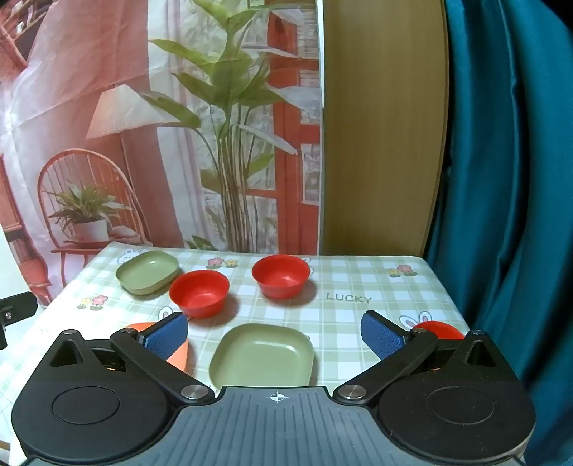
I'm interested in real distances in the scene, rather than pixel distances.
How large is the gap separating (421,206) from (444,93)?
312 millimetres

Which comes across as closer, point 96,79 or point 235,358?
point 235,358

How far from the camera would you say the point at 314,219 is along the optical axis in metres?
0.69

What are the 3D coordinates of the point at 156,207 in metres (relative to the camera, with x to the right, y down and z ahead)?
(-0.339, -0.128, 0.714)

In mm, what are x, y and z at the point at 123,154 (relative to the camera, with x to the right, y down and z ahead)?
(-405, -260, 605)

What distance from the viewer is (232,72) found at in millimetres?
499

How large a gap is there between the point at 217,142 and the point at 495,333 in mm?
772

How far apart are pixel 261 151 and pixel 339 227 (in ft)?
0.95

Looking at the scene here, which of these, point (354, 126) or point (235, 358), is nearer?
point (235, 358)

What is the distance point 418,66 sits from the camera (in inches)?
17.97

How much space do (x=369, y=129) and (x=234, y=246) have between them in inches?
19.09

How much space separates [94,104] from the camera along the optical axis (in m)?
0.51

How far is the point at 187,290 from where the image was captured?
1.766 feet

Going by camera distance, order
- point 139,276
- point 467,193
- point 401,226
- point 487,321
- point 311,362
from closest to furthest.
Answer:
point 311,362
point 487,321
point 467,193
point 139,276
point 401,226

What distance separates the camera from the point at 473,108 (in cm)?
41.2

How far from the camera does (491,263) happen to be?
1.550 ft

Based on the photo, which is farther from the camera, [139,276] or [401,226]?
[401,226]

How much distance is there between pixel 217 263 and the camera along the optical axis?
0.67 metres

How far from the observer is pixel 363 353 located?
416mm

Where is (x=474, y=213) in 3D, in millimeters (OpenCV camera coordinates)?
(463, -89, 493)

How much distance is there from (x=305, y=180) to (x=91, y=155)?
0.60 meters

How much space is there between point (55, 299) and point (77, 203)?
330 millimetres

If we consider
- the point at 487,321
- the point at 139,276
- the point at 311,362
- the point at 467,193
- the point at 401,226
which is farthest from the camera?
the point at 401,226
